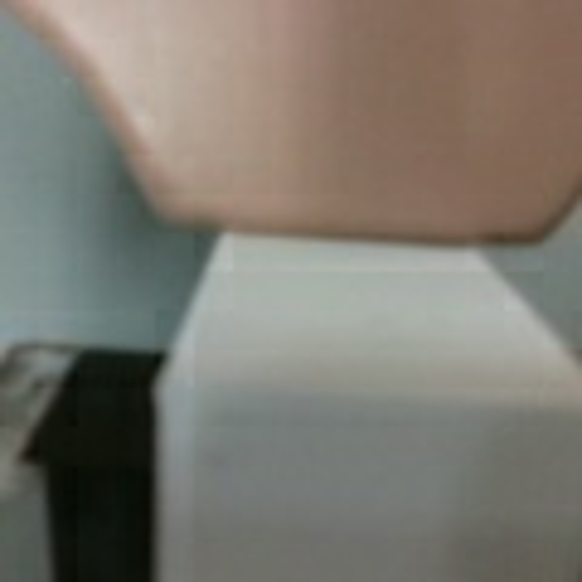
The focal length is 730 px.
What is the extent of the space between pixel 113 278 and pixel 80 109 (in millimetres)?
47

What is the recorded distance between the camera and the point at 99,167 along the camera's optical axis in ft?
0.641

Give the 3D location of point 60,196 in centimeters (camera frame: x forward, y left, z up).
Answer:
(19.8, 6.8, 3.2)

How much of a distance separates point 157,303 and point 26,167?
0.050m

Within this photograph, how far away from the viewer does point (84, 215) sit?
201mm

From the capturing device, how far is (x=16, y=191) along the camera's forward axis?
7.75 inches

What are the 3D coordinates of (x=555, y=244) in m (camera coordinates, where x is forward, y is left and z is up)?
(0.210, -0.068, 0.020)

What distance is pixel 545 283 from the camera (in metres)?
0.214

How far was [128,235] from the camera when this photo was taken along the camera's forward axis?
0.204 metres

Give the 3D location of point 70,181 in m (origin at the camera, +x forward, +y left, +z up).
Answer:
(0.197, 0.065, 0.035)

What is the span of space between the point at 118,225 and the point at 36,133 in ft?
0.100

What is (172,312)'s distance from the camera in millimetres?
214

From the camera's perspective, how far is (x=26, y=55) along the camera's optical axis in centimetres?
18.4

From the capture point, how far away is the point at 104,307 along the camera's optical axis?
0.213 metres

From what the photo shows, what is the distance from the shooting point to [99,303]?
212mm

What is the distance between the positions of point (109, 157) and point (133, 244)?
2.5cm
